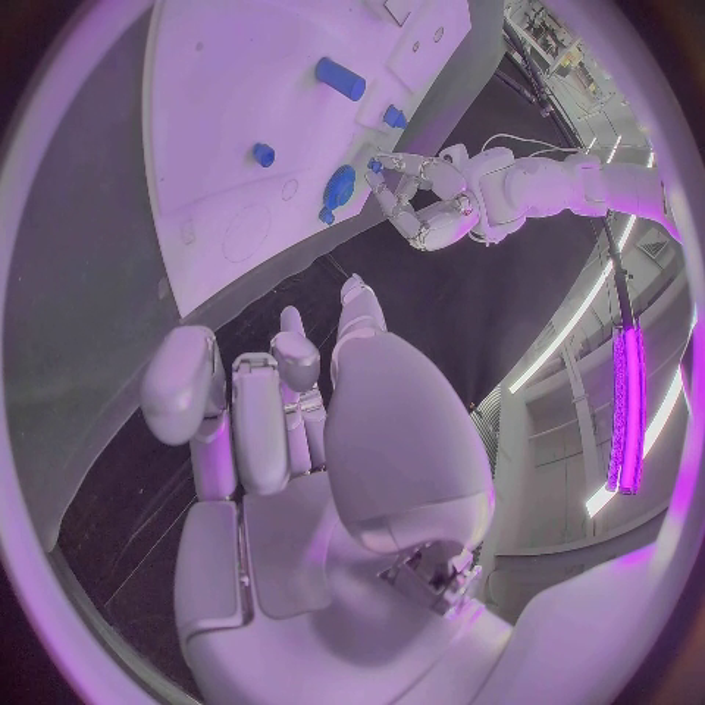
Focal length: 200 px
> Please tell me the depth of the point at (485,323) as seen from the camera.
Approximately 0.798 m.
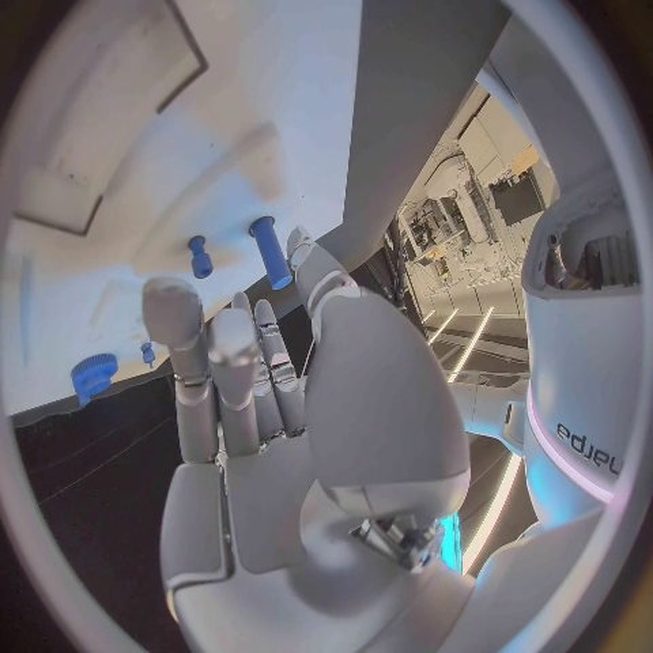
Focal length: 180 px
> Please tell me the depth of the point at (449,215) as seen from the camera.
Approximately 2.325 m.
